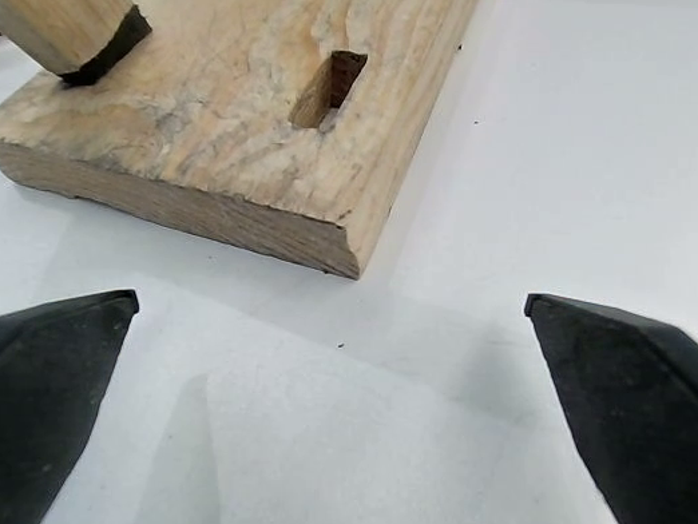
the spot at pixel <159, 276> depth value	0.123 m
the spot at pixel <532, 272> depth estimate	0.113 m
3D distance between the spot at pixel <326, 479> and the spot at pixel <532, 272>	0.075 m
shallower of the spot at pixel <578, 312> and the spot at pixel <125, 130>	the spot at pixel <578, 312>
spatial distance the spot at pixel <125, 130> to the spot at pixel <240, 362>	0.079 m
